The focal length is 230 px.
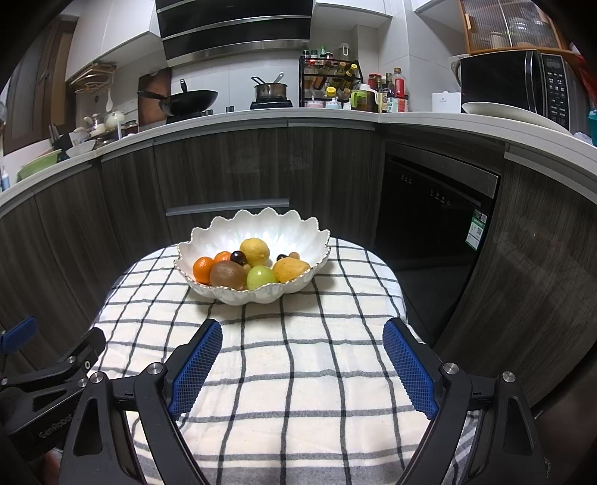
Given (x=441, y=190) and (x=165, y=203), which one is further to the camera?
(x=165, y=203)

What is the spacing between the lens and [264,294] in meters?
0.31

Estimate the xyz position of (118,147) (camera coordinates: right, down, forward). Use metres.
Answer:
(-0.844, -0.504, 0.713)

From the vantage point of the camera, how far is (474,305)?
417mm

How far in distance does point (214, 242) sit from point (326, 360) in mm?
345

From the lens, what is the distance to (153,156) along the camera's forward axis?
79.0 centimetres

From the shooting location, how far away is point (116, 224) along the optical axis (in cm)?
92.9

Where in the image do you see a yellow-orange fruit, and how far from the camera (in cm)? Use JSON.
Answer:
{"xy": [290, 269], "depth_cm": 36.1}

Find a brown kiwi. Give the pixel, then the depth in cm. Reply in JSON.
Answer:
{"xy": [228, 275], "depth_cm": 34.9}

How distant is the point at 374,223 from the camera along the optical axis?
104.2 centimetres

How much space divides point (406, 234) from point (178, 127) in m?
0.98

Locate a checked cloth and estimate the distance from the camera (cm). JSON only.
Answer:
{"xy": [299, 373], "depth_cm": 25.8}

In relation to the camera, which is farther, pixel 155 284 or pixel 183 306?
pixel 155 284

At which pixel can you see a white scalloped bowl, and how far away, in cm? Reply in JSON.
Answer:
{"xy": [299, 231], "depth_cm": 49.4}

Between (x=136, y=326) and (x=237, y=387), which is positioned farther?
(x=136, y=326)

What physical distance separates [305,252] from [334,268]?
0.07m

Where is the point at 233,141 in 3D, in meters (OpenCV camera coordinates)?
(-0.275, -0.464, 0.816)

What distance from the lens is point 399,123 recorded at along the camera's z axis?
632mm

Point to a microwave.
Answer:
[515, 86]

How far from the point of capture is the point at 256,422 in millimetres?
199

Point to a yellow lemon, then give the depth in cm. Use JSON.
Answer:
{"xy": [255, 252], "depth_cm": 40.8}

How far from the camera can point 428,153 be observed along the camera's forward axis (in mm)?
547

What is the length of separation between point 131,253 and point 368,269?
4.066ft
